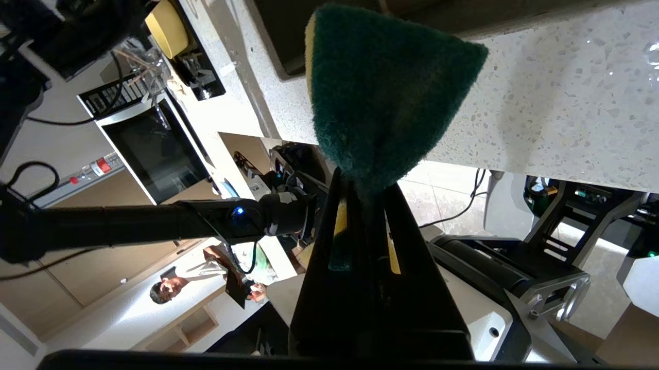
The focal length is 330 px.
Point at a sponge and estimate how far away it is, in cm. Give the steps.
Position in the image: (392, 70)
Edges: (350, 179), (403, 21)
Span in the image = sqrt((403 - 350)**2 + (179 - 21)**2) = 167 px
Real span ~ 4.7 cm
Depth = focal length * real span / span in the image = 330 * 4.7 / 167 = 9.3 cm
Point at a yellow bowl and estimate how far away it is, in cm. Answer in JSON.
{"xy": [163, 21], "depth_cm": 64.8}
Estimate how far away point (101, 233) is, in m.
0.471
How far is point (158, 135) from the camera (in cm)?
127.7
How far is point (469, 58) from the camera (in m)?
0.091
